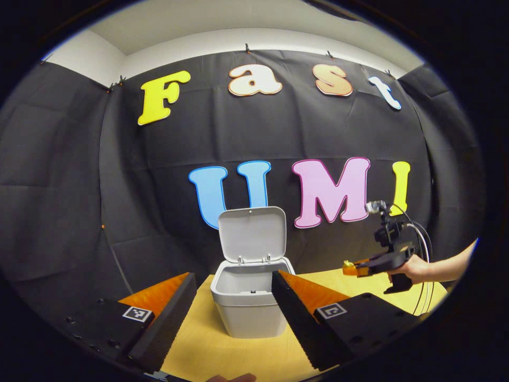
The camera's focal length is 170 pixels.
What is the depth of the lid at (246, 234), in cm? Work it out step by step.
Real size ≈ 19.8 cm
Edge pixels: (220, 237), (285, 232)
Size in pixels = √((285 - 220)² + (237 - 232)²) = 65 px
Depth = focal length · real size / size in pixels = 170 · 19.8 / 65 = 51.8 cm
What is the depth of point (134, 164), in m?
0.710
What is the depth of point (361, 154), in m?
0.549
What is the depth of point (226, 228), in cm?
49.3
